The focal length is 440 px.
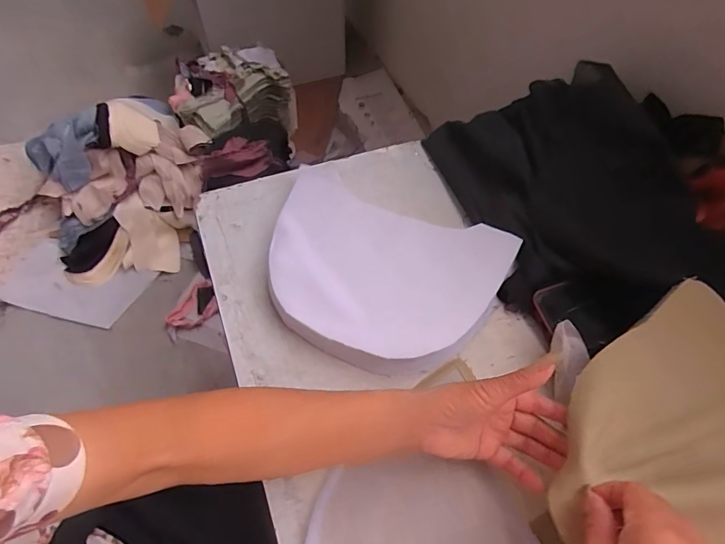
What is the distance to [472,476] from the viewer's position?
38.7cm

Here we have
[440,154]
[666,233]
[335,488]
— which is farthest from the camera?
[440,154]

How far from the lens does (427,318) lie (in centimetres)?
45.4

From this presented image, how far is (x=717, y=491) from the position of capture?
307mm

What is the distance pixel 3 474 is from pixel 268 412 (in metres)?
0.158

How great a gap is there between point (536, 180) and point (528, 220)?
0.058 metres

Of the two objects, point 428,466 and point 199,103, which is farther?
point 199,103

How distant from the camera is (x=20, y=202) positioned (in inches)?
42.00

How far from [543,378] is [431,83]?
114.4 cm

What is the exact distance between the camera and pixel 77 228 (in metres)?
0.981

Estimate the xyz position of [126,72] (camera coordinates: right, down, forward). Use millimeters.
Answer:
(-710, -601, 1363)

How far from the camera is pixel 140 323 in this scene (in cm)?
93.4

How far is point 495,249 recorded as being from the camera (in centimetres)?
50.0

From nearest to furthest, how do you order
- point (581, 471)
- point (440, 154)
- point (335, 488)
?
point (581, 471) → point (335, 488) → point (440, 154)

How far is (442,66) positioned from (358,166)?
32.36 inches

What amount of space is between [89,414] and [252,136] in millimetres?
761

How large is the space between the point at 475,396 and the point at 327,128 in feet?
3.554

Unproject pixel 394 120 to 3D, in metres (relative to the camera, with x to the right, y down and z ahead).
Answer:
(0.096, -0.445, 1.288)

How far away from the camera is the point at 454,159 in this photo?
0.606 metres

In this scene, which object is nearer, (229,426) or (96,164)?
(229,426)

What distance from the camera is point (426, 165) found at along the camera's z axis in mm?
615

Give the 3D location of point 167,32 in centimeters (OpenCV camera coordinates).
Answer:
(-62.6, -77.4, 145.2)
